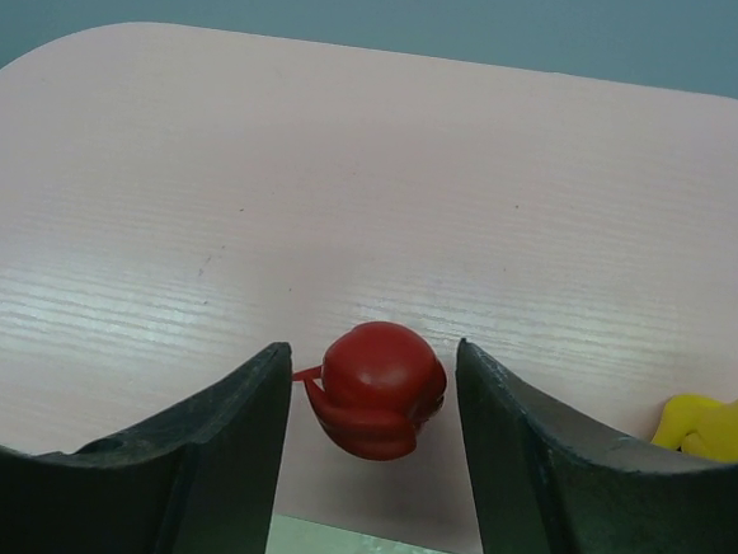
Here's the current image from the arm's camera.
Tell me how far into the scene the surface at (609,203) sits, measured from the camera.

7.2 inches.

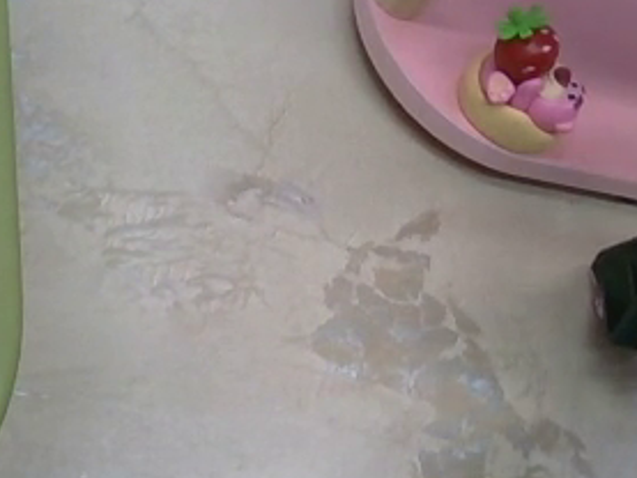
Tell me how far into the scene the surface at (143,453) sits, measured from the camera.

13.9 inches.

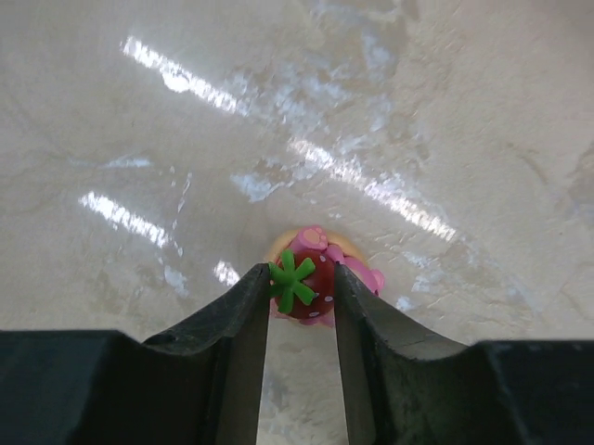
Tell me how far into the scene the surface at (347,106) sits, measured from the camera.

8.1 inches.

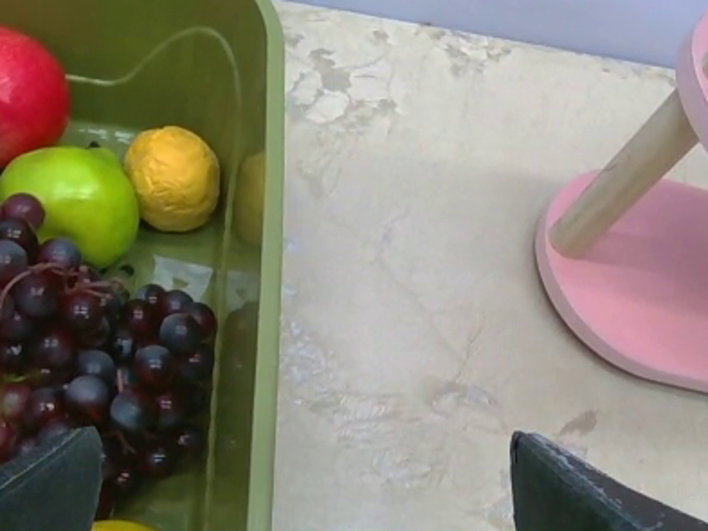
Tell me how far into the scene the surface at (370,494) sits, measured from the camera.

16.1 inches.

